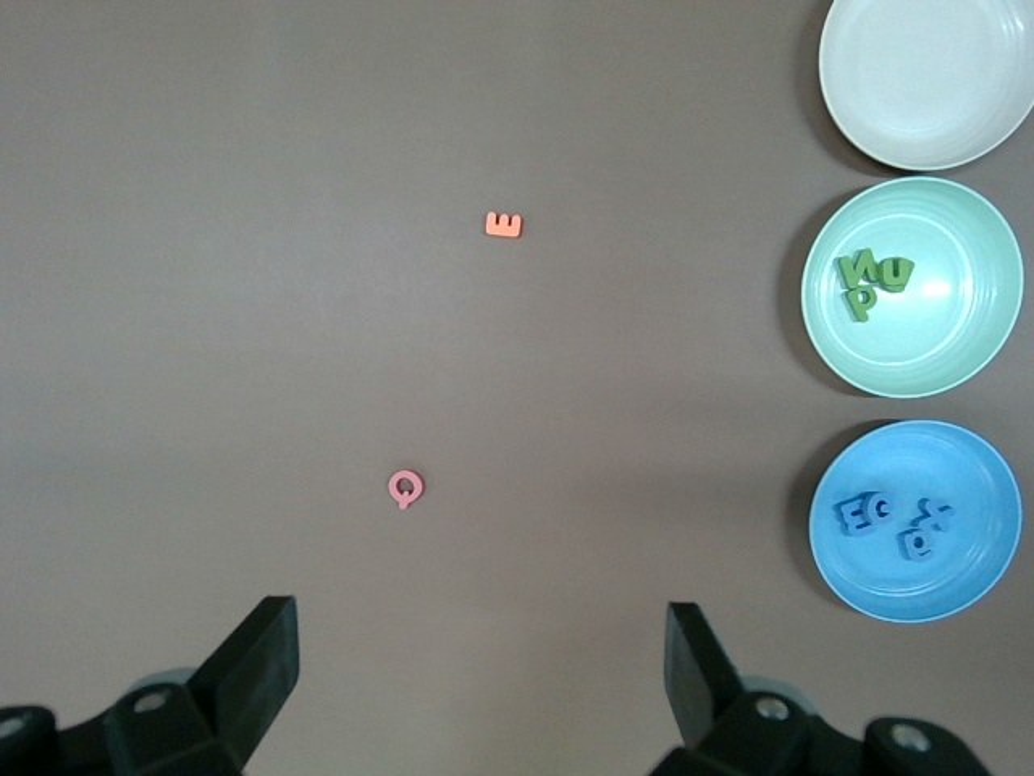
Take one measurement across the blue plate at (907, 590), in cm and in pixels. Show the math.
True size ≈ 19.7 cm
Edge pixels: (870, 432), (959, 609)
Apparent size = √((959 - 870)² + (609 - 432)²) = 198 px
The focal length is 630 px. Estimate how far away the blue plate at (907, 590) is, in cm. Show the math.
Depth = focal length × true size / apparent size = 630 × 19.7 / 198 = 62.7 cm
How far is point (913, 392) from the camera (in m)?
0.578
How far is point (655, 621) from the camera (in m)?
0.632
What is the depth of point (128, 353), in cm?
61.7
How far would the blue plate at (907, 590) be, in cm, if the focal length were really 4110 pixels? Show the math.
Depth = focal length × true size / apparent size = 4110 × 19.7 / 198 = 408.9 cm
